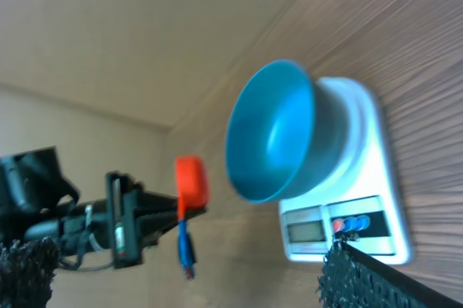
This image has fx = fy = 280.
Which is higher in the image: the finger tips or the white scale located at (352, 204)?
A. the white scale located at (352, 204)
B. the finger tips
A

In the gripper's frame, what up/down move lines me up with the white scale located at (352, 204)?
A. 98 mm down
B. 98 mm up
A

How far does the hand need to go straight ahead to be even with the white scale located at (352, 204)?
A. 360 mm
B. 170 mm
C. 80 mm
B

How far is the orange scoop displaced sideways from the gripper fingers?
2 mm left.

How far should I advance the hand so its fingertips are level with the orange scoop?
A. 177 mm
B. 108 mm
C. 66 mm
A

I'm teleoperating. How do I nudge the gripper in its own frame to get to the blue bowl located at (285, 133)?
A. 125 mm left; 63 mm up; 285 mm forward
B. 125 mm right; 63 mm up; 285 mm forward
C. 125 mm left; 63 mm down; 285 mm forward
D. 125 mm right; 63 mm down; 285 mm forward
D

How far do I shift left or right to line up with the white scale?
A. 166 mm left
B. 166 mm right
B

